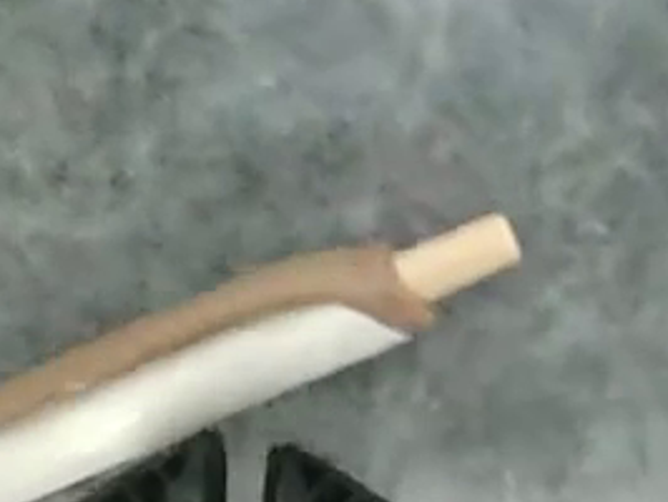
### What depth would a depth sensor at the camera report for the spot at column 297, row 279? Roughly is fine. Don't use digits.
twelve centimetres

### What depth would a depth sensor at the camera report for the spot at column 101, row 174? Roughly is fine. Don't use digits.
twelve centimetres

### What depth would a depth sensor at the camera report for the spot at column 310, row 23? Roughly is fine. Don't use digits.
twelve centimetres

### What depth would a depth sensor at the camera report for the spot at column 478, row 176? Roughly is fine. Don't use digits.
twelve centimetres

